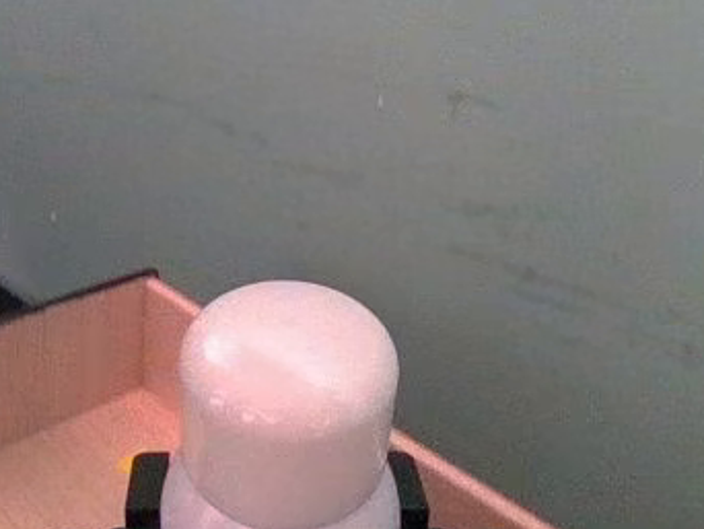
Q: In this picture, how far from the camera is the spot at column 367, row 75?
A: Roughly 0.331 metres
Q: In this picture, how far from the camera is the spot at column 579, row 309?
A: Roughly 0.309 metres
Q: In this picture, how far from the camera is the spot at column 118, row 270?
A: Roughly 0.482 metres
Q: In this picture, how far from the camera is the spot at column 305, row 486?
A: Roughly 0.120 metres
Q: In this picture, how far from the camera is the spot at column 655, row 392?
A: Roughly 0.301 metres
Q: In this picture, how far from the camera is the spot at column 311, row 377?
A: Roughly 0.118 metres
